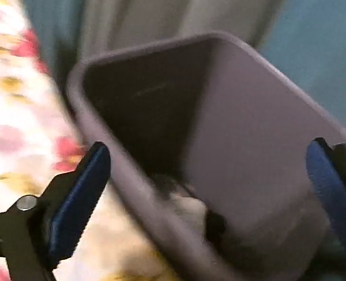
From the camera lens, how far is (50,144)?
22.2 cm

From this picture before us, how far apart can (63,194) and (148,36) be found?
37.8 centimetres

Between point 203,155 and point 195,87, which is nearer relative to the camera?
point 195,87

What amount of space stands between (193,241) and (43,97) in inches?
7.11

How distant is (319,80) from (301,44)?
50mm

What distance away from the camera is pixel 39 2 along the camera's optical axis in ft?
2.460

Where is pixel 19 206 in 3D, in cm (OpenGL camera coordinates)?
(-4.9, -2.4, -8.0)

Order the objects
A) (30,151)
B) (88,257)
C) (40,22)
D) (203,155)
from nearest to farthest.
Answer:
1. (88,257)
2. (30,151)
3. (203,155)
4. (40,22)

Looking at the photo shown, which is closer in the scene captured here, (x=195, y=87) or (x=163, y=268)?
(x=163, y=268)

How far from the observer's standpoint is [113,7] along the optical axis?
0.391 metres

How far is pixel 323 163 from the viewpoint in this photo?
93mm

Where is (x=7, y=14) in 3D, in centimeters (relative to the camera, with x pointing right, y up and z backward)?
(-21.4, 14.0, -29.0)

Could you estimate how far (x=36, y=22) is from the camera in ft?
2.639

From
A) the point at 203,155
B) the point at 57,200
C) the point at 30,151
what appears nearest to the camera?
the point at 57,200

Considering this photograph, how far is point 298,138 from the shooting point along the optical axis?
0.334 m

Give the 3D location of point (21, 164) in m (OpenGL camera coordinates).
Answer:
(-0.118, -0.025, -0.202)

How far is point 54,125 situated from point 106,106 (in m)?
0.067

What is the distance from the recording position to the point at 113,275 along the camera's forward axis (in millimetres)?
179

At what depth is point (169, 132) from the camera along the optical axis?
0.438m

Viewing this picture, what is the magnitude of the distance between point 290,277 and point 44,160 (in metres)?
0.196

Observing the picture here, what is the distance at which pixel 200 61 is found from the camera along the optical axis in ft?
1.144

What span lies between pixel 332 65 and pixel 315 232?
18.5 cm

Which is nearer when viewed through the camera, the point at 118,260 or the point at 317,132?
the point at 118,260
